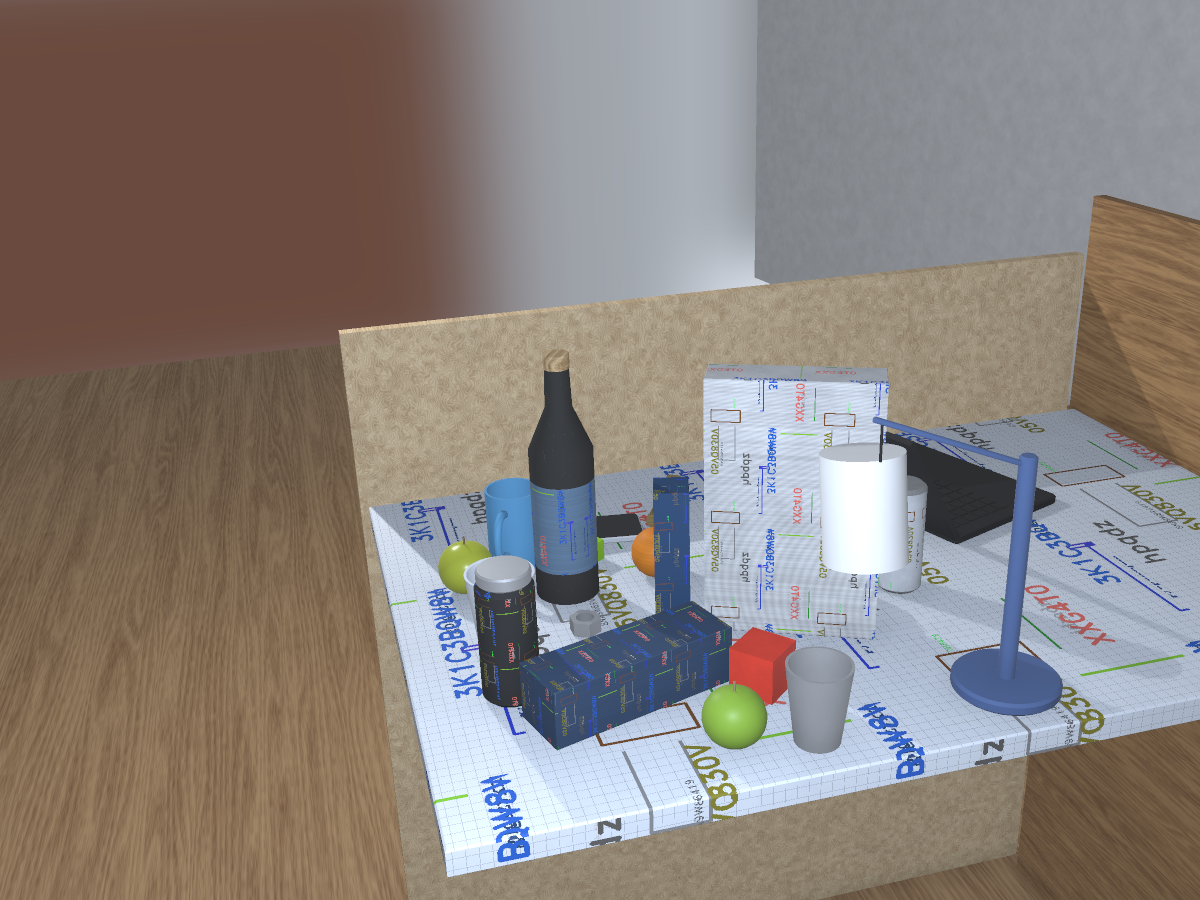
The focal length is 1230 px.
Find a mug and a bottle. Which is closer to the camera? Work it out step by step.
Mug: pixel (864, 508), depth ≈ 114.3 cm
Bottle: pixel (562, 493), depth ≈ 140.0 cm
Comparison: 114.3 < 140.0
Answer: mug
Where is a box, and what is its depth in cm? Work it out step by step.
Position in the image: (624, 673)
Endpoints: (522, 712), (731, 636)
Apparent span = √((731 - 522)² + (712 - 636)²) = 222 px
True span ≈ 22.8 cm
Distance = focal length × true span / apparent span = 1230 × 22.8 / 222 = 126.3 cm
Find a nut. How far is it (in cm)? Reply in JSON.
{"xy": [585, 623], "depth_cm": 138.0}
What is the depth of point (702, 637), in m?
1.251
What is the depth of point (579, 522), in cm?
142.0
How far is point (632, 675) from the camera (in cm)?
121.3
